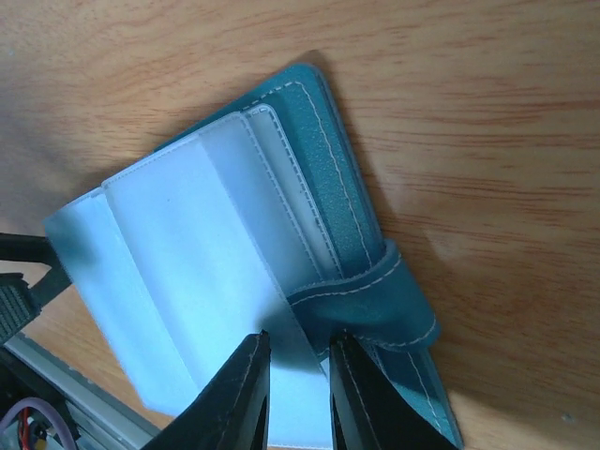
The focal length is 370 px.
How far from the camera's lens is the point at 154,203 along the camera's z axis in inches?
4.17

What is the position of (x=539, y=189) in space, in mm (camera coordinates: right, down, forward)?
(41, -6, 62)

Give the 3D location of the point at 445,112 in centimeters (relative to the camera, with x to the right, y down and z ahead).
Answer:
(2.7, -2.0, 6.6)

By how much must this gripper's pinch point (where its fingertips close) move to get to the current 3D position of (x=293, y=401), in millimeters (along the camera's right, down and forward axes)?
(-2, 17, 8)

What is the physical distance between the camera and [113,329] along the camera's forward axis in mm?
162

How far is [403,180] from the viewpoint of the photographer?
75 millimetres

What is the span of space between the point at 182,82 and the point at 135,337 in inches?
4.24

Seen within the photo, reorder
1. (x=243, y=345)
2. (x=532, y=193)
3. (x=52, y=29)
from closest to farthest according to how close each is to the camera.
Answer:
1. (x=532, y=193)
2. (x=243, y=345)
3. (x=52, y=29)

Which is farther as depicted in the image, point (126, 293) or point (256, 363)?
point (126, 293)

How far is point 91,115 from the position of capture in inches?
5.05

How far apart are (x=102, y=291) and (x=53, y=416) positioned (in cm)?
23.1

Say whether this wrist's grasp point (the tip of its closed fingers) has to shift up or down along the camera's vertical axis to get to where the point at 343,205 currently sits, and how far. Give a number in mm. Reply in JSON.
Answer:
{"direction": "up", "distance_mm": 37}

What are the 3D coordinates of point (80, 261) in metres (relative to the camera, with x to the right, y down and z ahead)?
(-0.092, 0.016, 0.155)

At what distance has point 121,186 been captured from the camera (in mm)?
112

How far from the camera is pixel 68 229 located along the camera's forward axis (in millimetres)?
150

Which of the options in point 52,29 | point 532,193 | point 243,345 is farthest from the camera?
point 52,29

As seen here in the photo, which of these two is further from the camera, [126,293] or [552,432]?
[126,293]

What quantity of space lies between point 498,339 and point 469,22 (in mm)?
61

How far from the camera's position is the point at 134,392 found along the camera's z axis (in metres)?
0.210

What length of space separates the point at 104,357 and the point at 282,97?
208mm

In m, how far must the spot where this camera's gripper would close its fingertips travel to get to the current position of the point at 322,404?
0.016

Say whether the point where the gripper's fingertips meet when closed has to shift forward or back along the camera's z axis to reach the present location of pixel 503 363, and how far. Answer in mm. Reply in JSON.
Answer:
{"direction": "back", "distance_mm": 18}

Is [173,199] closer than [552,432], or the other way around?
[552,432]

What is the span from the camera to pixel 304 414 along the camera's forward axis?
103mm

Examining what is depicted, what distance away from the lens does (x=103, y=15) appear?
0.346 feet

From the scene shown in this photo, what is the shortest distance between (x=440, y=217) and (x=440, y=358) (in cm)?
3.6

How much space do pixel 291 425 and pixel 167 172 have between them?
0.264 ft
